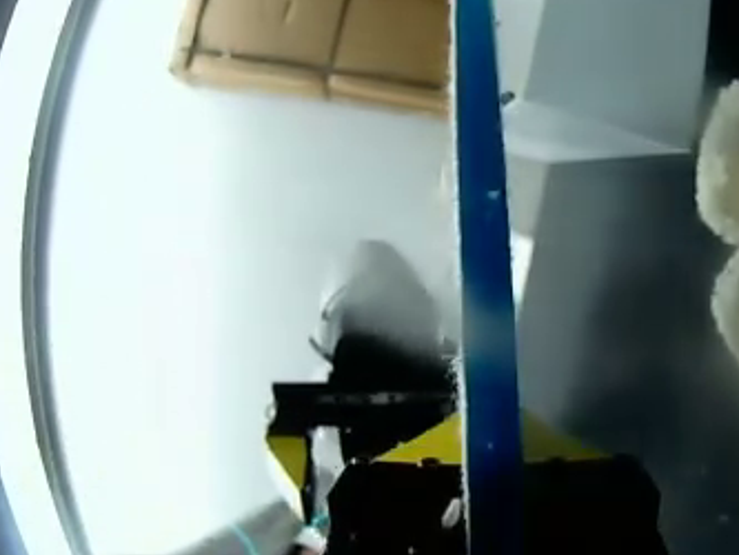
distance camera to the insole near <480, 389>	0.07 m
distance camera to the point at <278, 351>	1.64 m
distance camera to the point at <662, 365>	0.29 m
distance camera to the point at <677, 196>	0.30 m
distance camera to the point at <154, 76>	1.55 m
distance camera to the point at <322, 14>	1.35 m
